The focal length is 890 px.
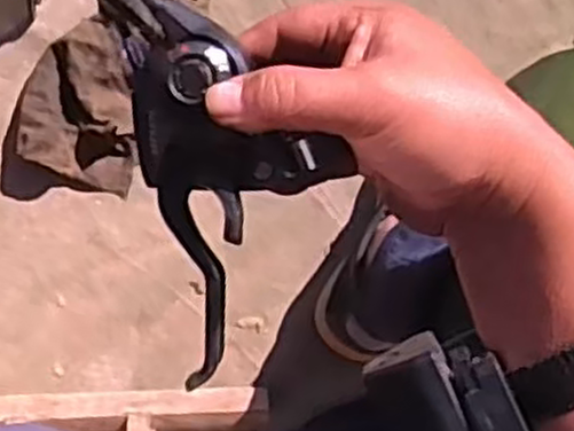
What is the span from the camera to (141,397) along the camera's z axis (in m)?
0.76

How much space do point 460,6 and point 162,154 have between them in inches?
21.08

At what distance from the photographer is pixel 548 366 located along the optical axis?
0.31 m

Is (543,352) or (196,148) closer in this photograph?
(543,352)

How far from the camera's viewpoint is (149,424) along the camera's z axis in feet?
2.43

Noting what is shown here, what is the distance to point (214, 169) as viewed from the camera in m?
0.35

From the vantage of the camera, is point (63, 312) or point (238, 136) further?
point (63, 312)

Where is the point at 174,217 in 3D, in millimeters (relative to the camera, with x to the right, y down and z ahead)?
(-46, 1, 361)

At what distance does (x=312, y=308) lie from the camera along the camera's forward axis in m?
0.80

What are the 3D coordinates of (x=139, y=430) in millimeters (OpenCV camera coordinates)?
(-122, 176, 735)

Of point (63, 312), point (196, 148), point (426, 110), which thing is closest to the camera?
point (426, 110)

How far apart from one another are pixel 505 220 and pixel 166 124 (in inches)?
5.27

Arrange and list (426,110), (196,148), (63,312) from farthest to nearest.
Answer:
(63,312)
(196,148)
(426,110)

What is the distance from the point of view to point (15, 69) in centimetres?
77.8

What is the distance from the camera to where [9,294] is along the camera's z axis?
2.534 feet

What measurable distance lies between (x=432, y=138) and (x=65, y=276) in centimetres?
53.4

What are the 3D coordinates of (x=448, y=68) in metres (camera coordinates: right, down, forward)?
(0.060, -0.055, 0.328)

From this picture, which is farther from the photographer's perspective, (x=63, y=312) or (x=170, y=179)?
(x=63, y=312)

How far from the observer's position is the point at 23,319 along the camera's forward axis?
0.77 meters

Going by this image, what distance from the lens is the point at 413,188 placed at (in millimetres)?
329

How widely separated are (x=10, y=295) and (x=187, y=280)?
0.15 m

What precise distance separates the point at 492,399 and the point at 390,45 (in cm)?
13.3

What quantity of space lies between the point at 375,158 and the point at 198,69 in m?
0.07
